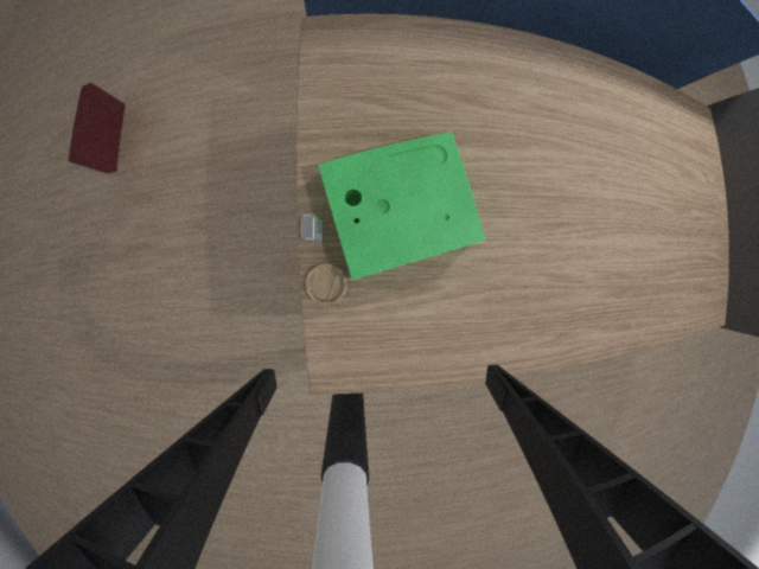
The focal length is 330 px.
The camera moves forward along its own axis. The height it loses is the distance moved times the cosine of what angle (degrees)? ~7 deg.
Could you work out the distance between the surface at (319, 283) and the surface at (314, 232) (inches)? ~5 inches.
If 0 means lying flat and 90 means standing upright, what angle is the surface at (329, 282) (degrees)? ~0 deg.
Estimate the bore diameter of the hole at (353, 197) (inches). ~1 inch.
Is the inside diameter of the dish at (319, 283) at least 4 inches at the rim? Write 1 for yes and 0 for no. 0
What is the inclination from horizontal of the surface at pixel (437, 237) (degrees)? ~0 deg.
